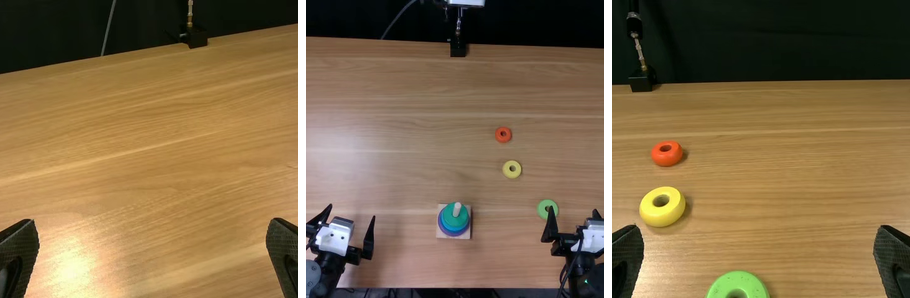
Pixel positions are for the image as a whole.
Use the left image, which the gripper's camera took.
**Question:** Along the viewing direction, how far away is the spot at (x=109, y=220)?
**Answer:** 244 mm

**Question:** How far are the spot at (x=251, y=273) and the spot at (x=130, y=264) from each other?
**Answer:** 101 mm

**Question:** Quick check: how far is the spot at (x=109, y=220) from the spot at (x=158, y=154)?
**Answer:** 105 mm

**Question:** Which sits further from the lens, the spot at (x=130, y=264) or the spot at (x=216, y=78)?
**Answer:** the spot at (x=216, y=78)

